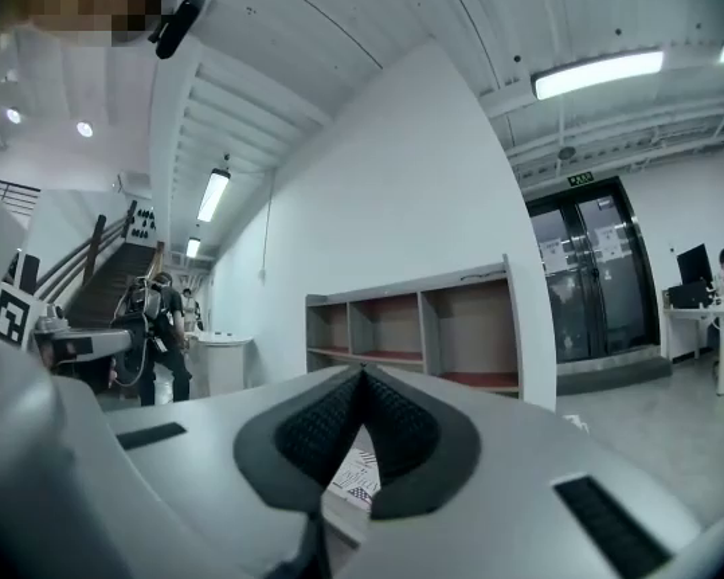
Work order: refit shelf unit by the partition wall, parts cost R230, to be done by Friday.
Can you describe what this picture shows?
A wide-angle view over a gripper's grey body and black fingers shows a white-walled indoor space with an empty shelf unit, a staircase, a person wearing gear on their back, and dark glass double doors.
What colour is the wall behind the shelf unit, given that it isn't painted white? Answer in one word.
White
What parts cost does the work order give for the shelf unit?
R230
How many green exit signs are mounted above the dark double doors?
Just one
Estimate the true distance between pixel 270,118 and the hutch @ 414,329.
Estimated: 2.17m.
